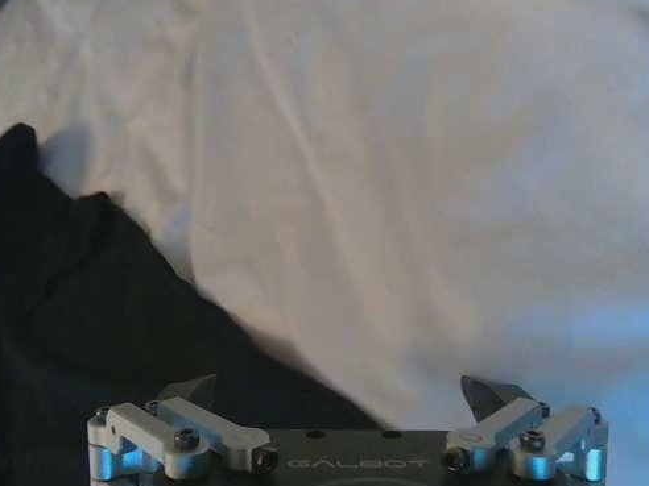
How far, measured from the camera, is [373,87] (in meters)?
0.33

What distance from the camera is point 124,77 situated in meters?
0.58

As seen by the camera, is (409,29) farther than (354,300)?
Yes

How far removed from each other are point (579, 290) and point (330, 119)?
0.19 metres

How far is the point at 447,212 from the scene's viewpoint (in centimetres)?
25.8

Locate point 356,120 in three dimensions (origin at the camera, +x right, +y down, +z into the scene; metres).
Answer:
(0.020, -0.076, 0.323)

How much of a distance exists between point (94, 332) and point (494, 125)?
323mm

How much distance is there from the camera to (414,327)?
24.5 centimetres

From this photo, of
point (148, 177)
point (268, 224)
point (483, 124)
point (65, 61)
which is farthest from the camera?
point (65, 61)

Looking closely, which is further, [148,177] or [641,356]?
[148,177]

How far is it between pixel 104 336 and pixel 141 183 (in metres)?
0.14

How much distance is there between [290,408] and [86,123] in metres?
0.48

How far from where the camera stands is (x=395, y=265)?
0.27 meters

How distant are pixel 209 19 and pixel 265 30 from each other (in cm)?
8.6

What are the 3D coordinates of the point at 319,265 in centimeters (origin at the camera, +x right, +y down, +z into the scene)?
(-0.3, 1.3, 29.7)

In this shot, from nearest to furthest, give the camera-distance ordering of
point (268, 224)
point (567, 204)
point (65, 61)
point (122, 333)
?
point (567, 204)
point (268, 224)
point (122, 333)
point (65, 61)

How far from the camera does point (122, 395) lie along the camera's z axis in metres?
0.34

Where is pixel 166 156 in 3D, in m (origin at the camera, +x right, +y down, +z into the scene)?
(-0.134, -0.074, 0.442)

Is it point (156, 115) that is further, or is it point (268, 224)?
point (156, 115)

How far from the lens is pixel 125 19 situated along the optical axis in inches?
25.64

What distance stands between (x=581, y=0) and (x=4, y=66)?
3.444 ft

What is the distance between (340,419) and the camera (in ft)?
0.81

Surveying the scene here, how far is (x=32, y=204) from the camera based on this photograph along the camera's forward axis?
55.1 cm
